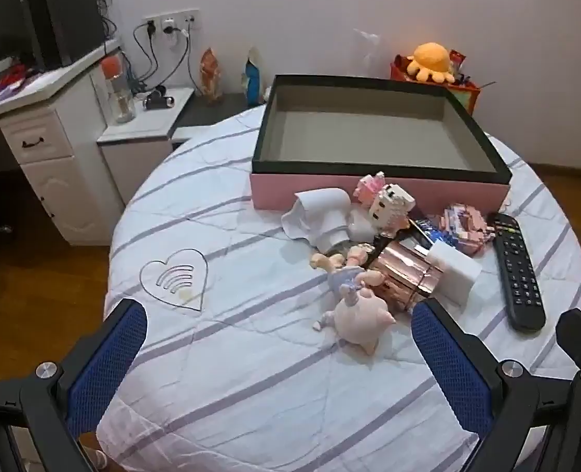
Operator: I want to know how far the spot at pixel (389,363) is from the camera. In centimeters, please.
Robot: 22cm
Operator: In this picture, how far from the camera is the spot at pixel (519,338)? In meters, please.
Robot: 0.22m
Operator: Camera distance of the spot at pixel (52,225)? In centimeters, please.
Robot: 130cm
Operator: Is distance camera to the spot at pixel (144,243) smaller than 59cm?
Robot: yes
